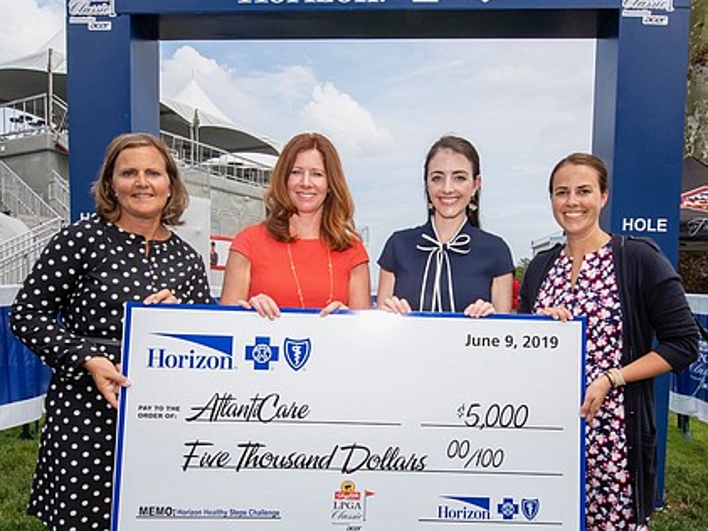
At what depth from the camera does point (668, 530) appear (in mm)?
4000

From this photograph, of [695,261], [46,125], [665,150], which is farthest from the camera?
[46,125]

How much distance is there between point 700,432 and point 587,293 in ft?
19.2

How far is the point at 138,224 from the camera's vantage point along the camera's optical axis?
94.9 inches

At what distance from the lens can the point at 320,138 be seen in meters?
2.61

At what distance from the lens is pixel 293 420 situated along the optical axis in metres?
2.26

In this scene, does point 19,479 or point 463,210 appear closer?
point 463,210

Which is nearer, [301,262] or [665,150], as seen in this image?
[301,262]

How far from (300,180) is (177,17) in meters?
2.90

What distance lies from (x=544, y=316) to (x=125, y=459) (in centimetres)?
150

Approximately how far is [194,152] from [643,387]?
28.0m

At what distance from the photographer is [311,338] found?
2280 millimetres

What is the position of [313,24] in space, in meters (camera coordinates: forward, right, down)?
(4.83, -0.27, -1.70)

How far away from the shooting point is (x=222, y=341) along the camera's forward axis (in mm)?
2259

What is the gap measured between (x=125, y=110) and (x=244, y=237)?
2.62 metres

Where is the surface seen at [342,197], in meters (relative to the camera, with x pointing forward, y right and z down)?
(2.59, -0.04, -0.26)

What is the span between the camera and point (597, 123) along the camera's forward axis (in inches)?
193

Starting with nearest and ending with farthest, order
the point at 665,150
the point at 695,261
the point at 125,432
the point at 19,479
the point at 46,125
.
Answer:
the point at 125,432 < the point at 665,150 < the point at 19,479 < the point at 695,261 < the point at 46,125

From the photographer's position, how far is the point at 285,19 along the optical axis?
475 cm

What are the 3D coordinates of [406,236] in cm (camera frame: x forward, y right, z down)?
(262, 21, -11)

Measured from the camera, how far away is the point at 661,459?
4.20m

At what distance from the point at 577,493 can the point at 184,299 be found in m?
1.56

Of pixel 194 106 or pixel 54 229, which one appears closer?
pixel 54 229
